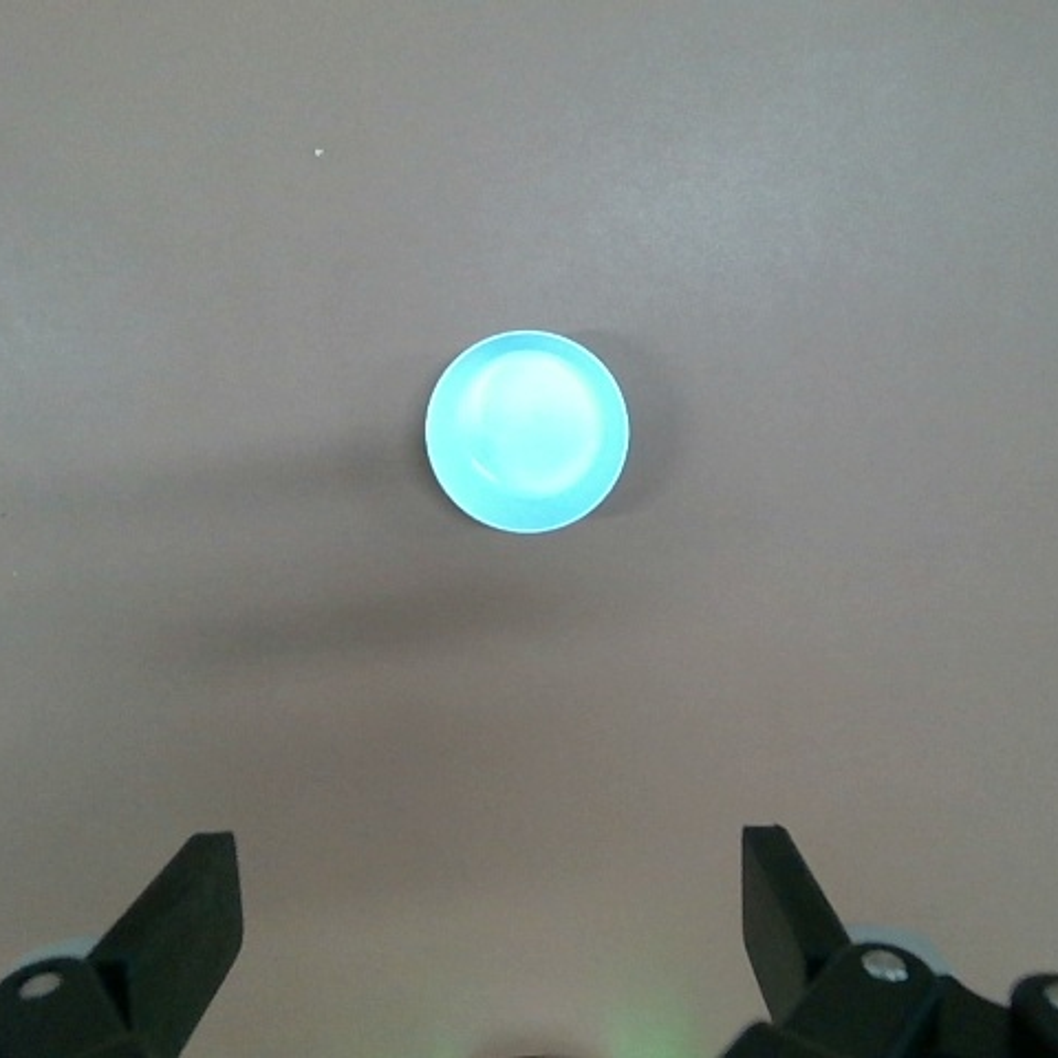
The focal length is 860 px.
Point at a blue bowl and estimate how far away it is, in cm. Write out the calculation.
Location: (525, 419)
Opposite edges: (426, 432), (627, 432)
Span in pixels = 627 - 426 = 201 px
True span ≈ 12.3 cm
Depth = focal length · true span / span in pixels = 860 · 12.3 / 201 = 52.6 cm
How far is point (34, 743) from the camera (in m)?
0.611
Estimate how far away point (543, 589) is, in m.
0.574
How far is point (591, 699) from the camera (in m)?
0.592
